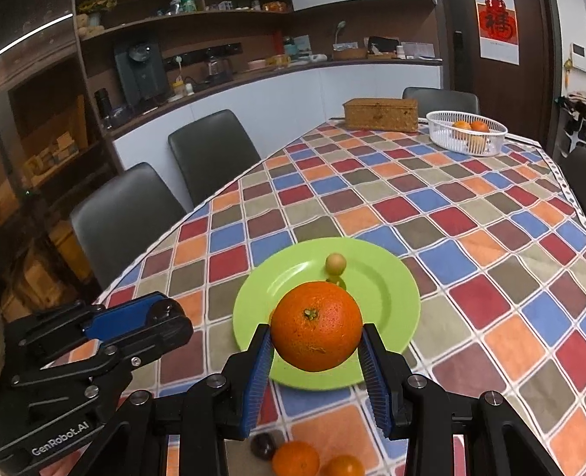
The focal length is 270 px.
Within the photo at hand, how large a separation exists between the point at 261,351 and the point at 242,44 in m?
2.166

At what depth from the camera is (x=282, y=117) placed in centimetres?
153.7

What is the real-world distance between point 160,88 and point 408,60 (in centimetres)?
155.3

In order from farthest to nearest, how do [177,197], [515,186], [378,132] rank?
[177,197], [378,132], [515,186]

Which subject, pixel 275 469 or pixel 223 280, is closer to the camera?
pixel 275 469

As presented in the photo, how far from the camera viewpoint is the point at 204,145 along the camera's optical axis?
1.054m

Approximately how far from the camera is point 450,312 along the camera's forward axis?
264mm

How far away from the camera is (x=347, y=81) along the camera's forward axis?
169.9 centimetres

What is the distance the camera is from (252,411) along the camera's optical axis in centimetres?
7.0

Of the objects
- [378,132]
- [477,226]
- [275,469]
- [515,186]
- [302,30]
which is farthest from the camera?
[302,30]

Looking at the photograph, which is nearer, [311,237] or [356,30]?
[311,237]

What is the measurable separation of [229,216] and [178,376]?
13.56 inches

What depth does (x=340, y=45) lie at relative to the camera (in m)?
1.718

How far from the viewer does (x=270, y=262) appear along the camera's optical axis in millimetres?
371

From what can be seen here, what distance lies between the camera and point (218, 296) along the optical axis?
368 mm

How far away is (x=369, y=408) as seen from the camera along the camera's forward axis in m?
0.205

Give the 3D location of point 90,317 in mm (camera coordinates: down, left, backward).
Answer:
(45, 127, -125)

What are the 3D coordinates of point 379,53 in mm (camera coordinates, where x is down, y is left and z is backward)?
(-1354, -582, -1530)

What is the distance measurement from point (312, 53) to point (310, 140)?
1.655 m

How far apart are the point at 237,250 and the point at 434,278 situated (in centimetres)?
31.0

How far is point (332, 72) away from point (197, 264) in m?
1.859

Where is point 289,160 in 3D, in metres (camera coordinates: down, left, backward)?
(-0.218, 0.013, -0.731)

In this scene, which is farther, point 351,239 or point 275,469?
point 351,239
